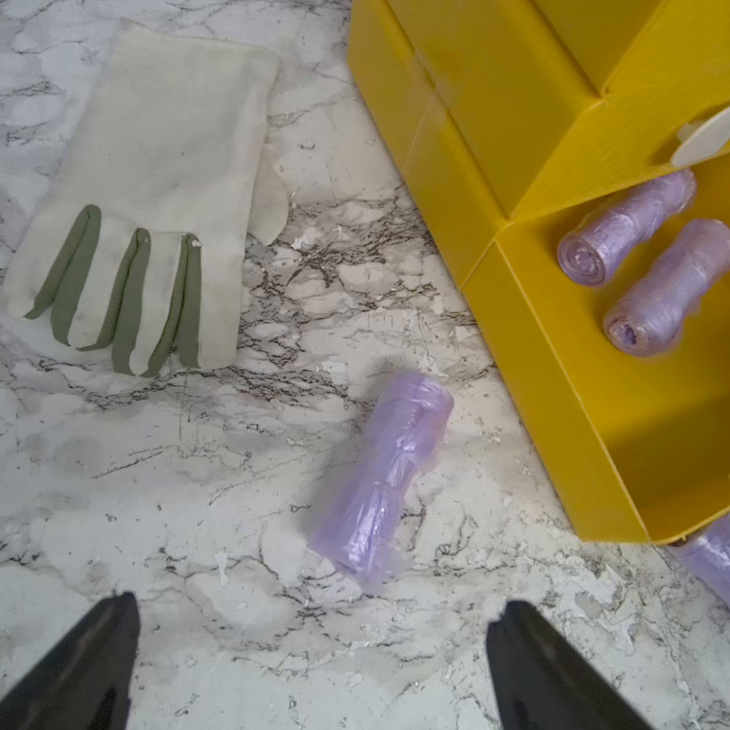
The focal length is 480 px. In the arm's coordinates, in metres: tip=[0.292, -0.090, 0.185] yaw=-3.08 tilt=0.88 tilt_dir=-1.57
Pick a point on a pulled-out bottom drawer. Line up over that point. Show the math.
Pulled-out bottom drawer: at (566, 391)
Going straight down, the gripper lands at: (283, 587)
Offset right in the picture ≈ 0.141 m
Offset up in the picture ≈ 0.086 m
Picture right, in the arm's axes = (cos(yaw), sin(yaw)) = (cos(-3.08), sin(-3.08)) = (-0.998, -0.062)
Picture up, in the arm's axes = (-sin(yaw), cos(yaw)) = (0.062, -0.998)
Move = offset right × picture right + offset up × picture up = 0.141 × (-0.998, -0.062) + 0.086 × (0.062, -0.998) = (-0.135, -0.095) m
Goal = tip + move = (0.292, -0.090) + (-0.135, -0.095) = (0.157, -0.185) m
Length of the move = √((-0.135)² + (-0.095)²) = 0.165 m
Lined up before the move (within 0.02 m)? 0.165 ≥ 0.02, so no
